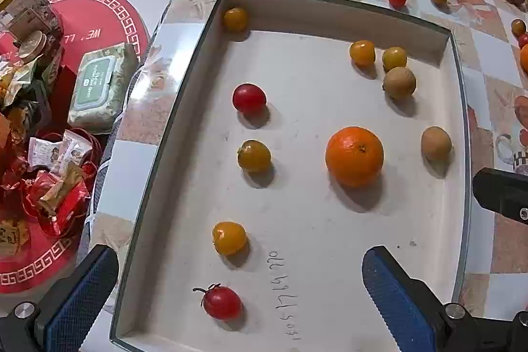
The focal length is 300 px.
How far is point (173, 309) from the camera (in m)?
0.185
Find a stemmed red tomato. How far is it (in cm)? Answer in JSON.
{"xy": [221, 301], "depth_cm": 16.6}
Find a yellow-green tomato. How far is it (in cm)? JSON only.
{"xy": [253, 155], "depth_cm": 19.1}
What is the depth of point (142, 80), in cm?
25.1
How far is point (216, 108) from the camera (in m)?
0.228
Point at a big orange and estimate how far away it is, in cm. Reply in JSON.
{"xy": [354, 157], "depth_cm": 17.0}
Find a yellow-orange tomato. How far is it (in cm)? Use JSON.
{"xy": [228, 238], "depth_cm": 17.9}
